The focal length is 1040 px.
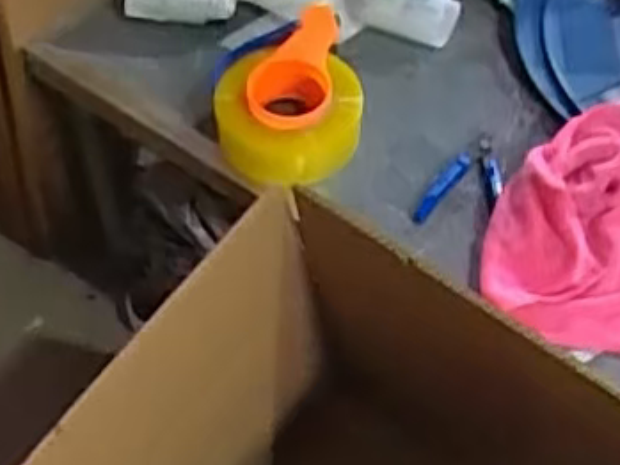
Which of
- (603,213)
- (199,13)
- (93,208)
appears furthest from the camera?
(93,208)

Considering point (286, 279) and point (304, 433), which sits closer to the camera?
point (286, 279)

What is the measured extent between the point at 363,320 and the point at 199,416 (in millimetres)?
183

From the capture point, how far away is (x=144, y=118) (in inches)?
39.40

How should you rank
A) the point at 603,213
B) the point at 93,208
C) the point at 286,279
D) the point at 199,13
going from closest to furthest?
1. the point at 286,279
2. the point at 603,213
3. the point at 199,13
4. the point at 93,208

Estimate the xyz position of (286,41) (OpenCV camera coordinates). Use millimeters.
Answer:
(-21, -175, 957)

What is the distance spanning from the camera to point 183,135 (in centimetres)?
98.3

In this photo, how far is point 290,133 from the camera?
0.937m

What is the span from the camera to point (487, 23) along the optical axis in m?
1.033

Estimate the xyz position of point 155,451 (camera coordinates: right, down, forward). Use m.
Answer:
(-0.144, 0.205, 0.962)

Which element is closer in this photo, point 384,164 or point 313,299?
point 313,299

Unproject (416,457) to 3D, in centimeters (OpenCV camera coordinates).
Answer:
(11.0, 23.3, 107.8)

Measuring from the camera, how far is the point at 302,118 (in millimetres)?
949

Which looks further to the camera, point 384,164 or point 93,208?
point 93,208

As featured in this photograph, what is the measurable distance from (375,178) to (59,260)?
542 mm

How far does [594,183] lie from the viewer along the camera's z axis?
921 millimetres

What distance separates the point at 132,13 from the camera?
3.408ft

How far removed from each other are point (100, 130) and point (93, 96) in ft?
0.164

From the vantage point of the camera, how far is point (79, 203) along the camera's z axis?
4.051 feet

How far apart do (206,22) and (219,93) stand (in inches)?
6.24

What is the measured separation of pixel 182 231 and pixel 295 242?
39.9 cm

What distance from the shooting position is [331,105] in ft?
3.163

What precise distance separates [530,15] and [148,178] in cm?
42.2
